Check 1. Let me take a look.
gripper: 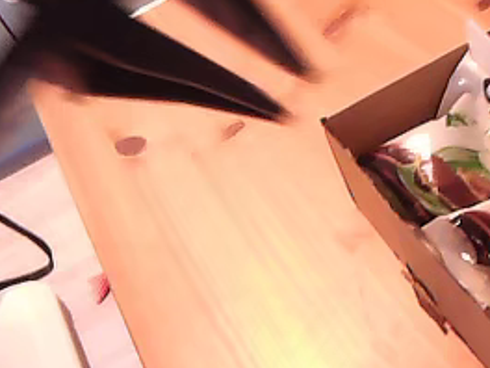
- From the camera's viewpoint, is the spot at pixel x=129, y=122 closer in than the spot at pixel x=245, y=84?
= No.
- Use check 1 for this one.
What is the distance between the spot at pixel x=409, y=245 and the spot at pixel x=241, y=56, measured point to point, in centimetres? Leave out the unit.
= 34.0
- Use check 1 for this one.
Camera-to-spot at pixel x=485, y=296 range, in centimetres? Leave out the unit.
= 38.3
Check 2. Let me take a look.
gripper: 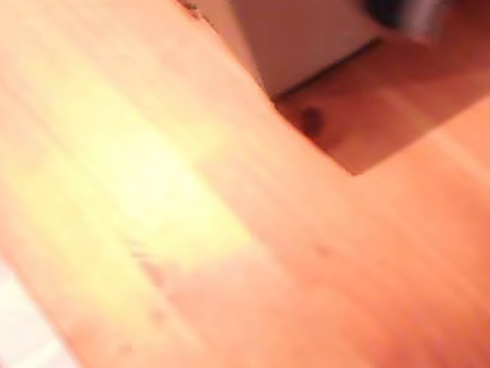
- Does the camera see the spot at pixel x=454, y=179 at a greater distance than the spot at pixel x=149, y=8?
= No.
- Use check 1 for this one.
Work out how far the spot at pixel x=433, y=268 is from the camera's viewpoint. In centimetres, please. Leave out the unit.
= 37.7
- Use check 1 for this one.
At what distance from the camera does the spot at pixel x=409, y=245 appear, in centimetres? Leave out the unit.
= 41.2
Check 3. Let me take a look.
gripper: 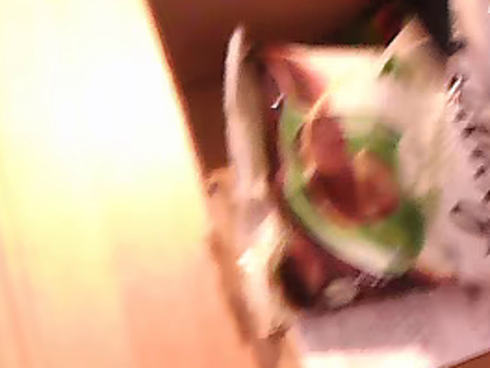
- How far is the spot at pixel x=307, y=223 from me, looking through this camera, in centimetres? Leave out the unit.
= 29.9
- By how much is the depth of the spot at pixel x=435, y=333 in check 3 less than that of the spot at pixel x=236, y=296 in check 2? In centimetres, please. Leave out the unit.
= 4.9
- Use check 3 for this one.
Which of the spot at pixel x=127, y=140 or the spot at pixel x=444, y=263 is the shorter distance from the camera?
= spot at pixel x=444, y=263
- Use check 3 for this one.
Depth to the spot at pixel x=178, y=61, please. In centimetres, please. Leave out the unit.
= 35.9
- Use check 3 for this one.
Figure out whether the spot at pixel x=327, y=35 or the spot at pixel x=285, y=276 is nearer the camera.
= spot at pixel x=285, y=276
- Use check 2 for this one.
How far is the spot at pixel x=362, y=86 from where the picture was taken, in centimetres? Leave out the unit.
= 39.1
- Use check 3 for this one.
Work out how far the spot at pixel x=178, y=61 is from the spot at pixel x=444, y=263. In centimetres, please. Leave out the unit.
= 14.0
